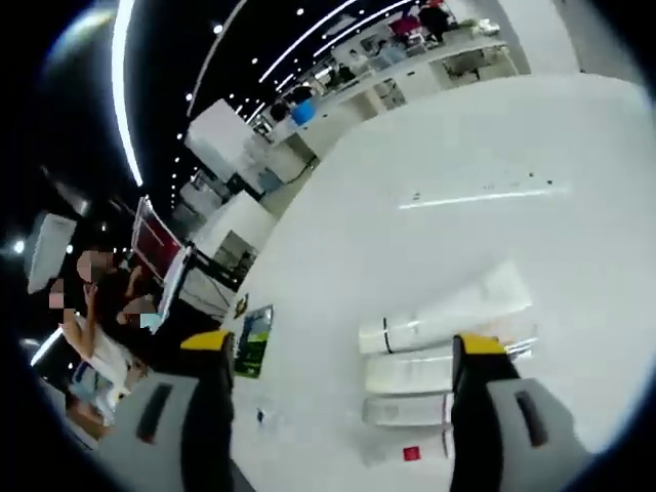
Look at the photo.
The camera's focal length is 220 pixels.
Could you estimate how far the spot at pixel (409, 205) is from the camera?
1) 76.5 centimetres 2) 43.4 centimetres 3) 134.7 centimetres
2) 43.4 centimetres
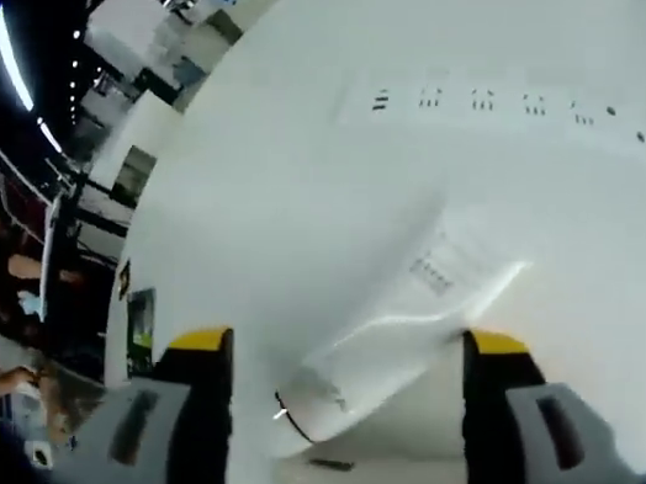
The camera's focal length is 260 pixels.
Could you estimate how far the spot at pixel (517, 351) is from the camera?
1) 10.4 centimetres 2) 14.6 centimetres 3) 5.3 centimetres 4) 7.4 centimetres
4) 7.4 centimetres
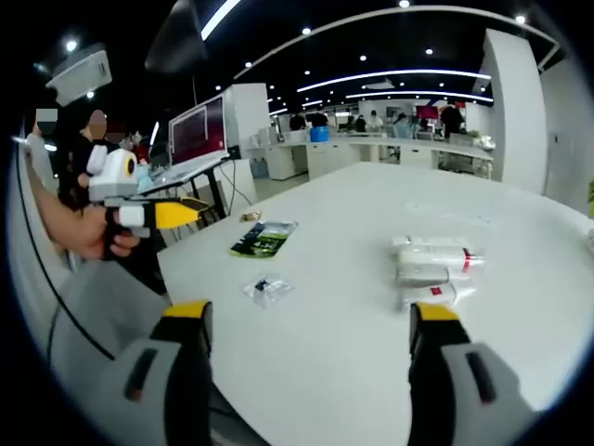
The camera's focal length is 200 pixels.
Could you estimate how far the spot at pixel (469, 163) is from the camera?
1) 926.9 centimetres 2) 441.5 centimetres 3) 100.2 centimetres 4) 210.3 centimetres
4) 210.3 centimetres
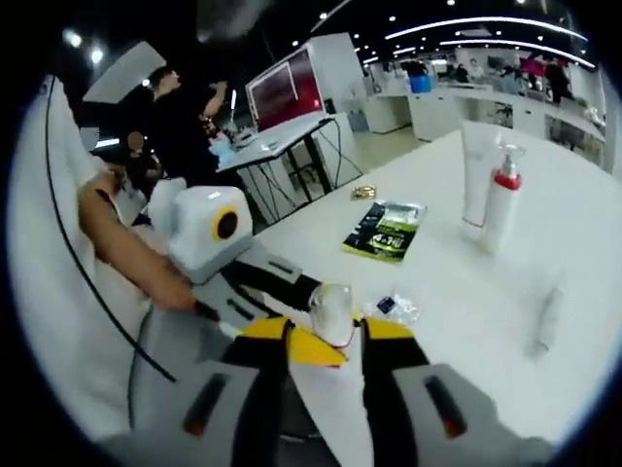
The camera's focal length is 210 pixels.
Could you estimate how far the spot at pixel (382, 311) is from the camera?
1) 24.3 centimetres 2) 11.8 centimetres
1) 24.3 centimetres
